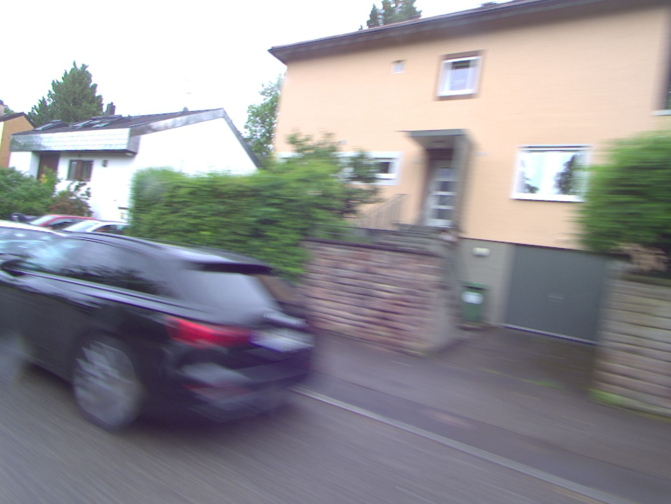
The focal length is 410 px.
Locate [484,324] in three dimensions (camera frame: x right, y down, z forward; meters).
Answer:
(3.90, 1.81, 10.60)

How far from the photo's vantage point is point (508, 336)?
9.84 metres

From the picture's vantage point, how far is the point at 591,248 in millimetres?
6820

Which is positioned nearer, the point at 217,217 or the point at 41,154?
the point at 217,217

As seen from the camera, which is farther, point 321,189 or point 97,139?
point 97,139

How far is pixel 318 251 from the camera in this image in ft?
27.2

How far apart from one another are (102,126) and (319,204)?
886 inches

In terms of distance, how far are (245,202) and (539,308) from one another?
25.6 ft

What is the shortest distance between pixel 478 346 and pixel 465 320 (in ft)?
6.80

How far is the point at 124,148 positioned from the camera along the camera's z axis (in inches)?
850

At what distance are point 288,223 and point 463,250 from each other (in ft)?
18.3

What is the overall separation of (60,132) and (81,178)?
3375 millimetres

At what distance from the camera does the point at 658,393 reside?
5.15 m

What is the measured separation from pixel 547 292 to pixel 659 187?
5.74 meters

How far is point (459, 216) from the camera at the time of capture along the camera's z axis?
37.1 ft

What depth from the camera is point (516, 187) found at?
11.1 m

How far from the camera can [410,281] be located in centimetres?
717

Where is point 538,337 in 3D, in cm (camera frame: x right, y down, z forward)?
(505, 205, 1000)

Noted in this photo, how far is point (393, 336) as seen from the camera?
23.9 feet

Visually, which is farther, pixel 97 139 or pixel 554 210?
pixel 97 139

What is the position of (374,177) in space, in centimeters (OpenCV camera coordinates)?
(108, -192, 1119)

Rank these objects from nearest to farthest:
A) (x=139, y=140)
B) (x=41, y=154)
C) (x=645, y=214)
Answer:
(x=645, y=214) → (x=139, y=140) → (x=41, y=154)

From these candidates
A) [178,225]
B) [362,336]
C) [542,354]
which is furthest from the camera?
[178,225]
